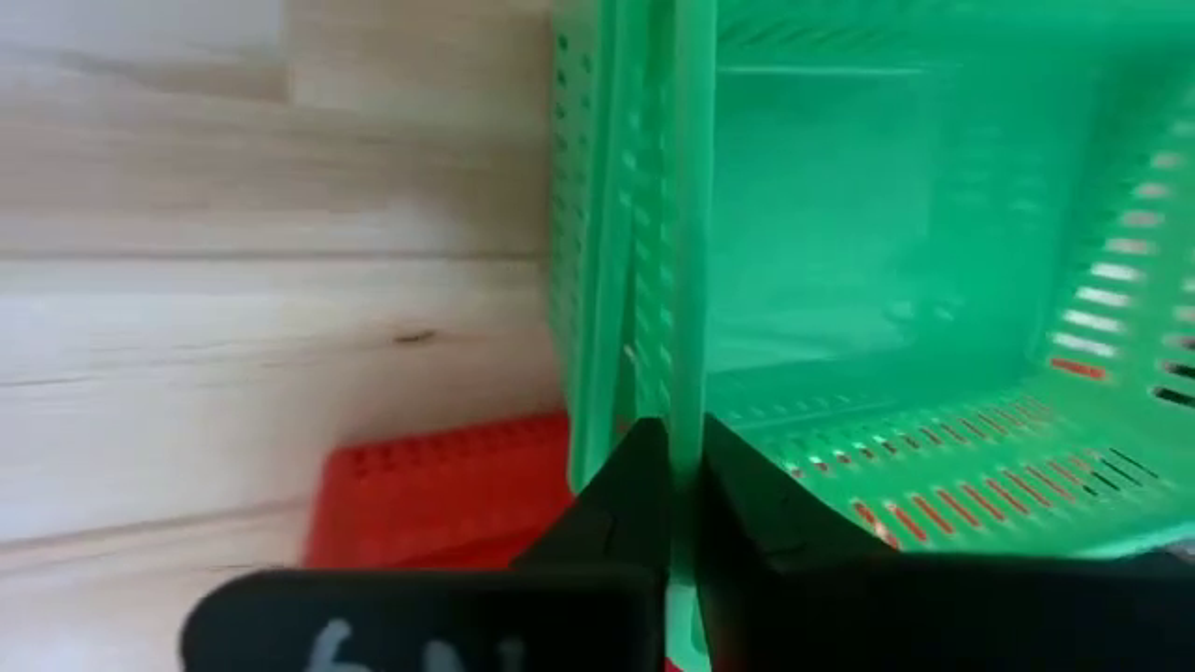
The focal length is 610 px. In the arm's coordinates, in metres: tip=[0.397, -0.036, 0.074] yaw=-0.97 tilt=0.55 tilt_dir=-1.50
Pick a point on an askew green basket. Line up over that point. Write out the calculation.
Askew green basket: at (889, 236)
Spot straight below the gripper: (604, 378)
Gap right in the picture ≈ 0.142 m
Gap up in the picture ≈ -0.020 m (measured in the arm's xy plane; from this camera angle, the point appears above the landing spot)
Picture right, in the arm's axes = (cos(yaw), sin(yaw)) = (cos(-0.97), sin(-0.97)) = (0.565, -0.825)
Picture up, in the arm's axes = (-sin(yaw), cos(yaw)) = (0.825, 0.565)
Move = gap right · picture right + gap up · picture up = 0.142 · (0.565, -0.825) + (-0.020) · (0.825, 0.565) = (0.064, -0.128) m
Goal = tip + move = (0.397, -0.036) + (0.064, -0.128) = (0.461, -0.164) m
Distance to move = √(0.064² + (-0.128)²) = 0.143 m
Lined up before the move (within 0.02 m)? 0.143 ≥ 0.02, so no
